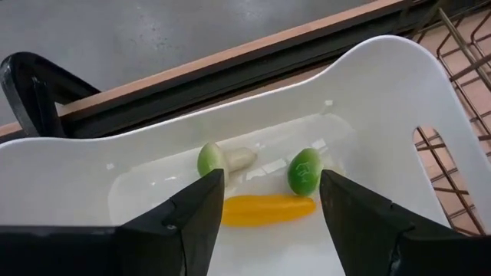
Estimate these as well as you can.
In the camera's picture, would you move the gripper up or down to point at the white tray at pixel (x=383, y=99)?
up
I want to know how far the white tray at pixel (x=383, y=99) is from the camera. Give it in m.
0.129m
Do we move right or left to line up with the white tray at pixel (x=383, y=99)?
right
